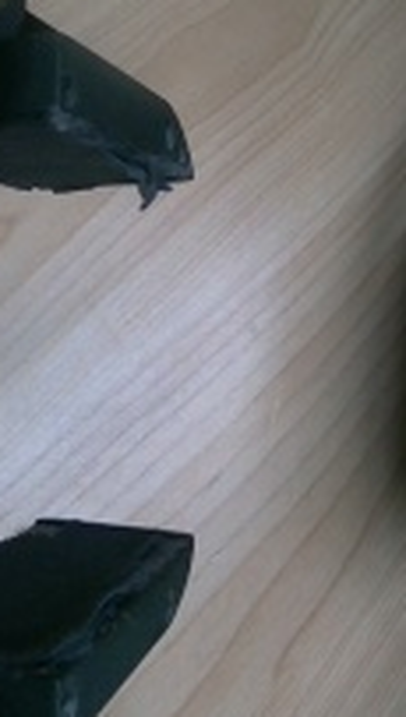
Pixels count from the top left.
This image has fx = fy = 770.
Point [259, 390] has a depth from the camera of twenty centimetres.
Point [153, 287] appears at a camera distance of nineteen centimetres.
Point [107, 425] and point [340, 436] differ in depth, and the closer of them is point [107, 425].
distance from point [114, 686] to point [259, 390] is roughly thirteen centimetres
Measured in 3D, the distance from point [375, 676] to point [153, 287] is twelve centimetres.
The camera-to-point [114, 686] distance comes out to eight centimetres.
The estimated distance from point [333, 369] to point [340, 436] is two centimetres.
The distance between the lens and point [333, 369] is twenty-two centimetres.
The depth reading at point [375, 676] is twenty-two centimetres.
